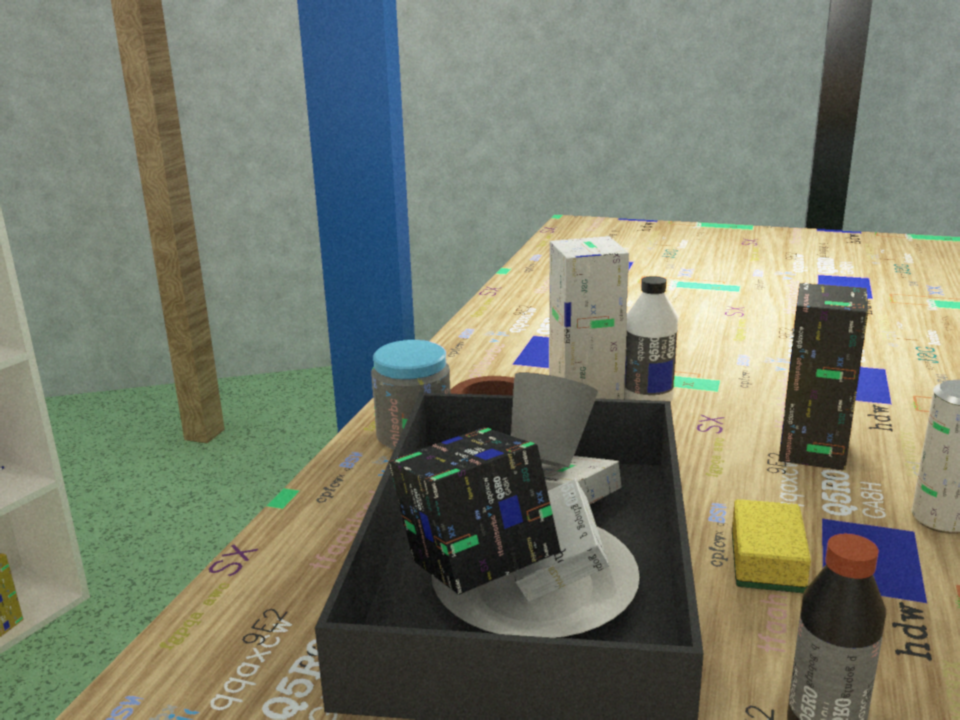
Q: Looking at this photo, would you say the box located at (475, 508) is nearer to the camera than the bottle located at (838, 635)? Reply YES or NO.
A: NO.
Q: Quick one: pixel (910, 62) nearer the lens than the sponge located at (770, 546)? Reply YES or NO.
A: NO.
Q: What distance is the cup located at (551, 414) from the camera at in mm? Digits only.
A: 854
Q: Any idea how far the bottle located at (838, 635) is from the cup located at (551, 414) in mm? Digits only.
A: 334
